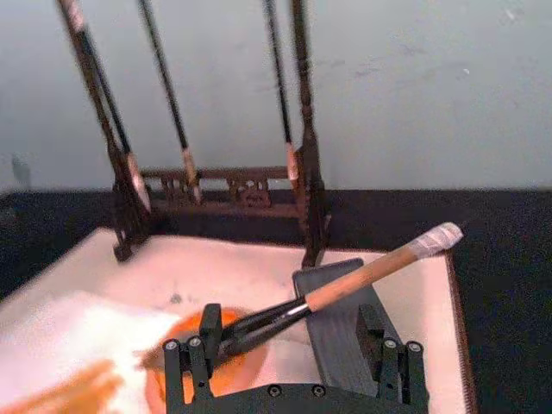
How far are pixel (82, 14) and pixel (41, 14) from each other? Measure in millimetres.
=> 82 mm
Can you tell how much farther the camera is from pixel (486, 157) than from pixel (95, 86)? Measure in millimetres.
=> 57 mm
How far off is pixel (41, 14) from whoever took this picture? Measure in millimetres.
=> 541 mm
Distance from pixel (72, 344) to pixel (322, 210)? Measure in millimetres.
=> 284 mm
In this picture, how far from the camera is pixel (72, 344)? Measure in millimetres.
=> 328 mm
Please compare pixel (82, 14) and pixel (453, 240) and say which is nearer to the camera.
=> pixel (453, 240)
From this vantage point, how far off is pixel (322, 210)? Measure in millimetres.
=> 370 mm
